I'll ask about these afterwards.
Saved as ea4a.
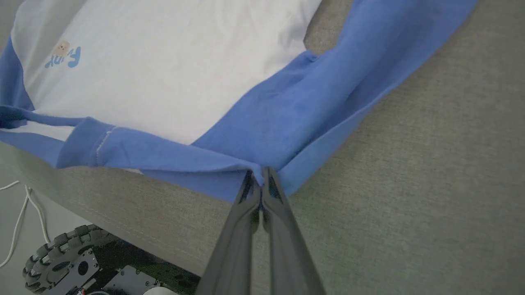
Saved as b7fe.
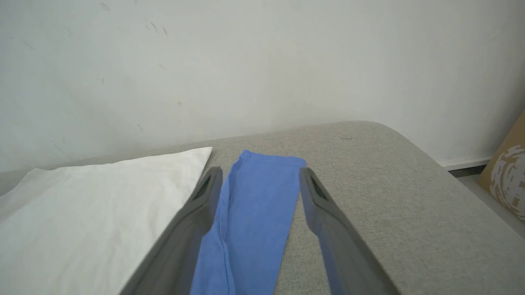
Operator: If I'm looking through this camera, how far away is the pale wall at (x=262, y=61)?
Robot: 0.448 meters
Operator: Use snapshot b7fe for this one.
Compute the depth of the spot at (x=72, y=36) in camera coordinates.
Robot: 0.392 meters
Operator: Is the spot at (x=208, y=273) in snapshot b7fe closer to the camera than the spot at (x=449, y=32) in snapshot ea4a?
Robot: no
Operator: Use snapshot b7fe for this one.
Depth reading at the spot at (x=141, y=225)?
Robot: 0.236 meters
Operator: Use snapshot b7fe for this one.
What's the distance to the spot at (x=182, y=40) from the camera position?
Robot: 0.413 meters
